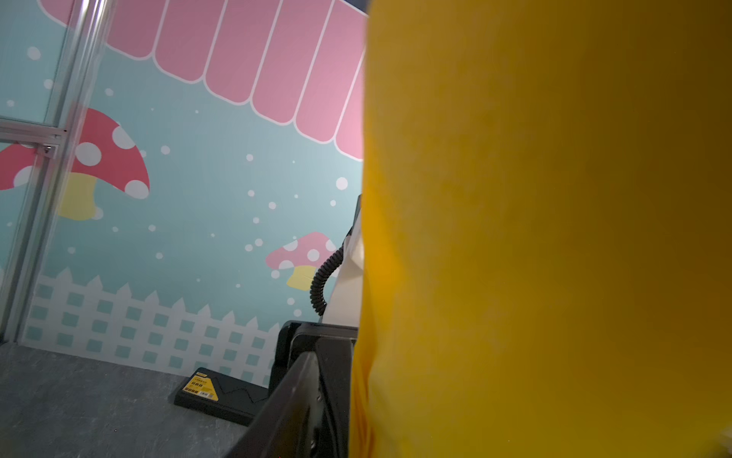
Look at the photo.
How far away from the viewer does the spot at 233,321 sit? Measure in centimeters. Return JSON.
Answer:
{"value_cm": 67.9}
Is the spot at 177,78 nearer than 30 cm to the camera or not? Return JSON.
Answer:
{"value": false}
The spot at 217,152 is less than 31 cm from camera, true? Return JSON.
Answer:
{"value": false}
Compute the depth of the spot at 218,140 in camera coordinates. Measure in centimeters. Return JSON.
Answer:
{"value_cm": 60.8}
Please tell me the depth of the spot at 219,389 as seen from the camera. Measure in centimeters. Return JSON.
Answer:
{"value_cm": 60.2}
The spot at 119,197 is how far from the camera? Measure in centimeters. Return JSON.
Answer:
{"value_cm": 58.5}
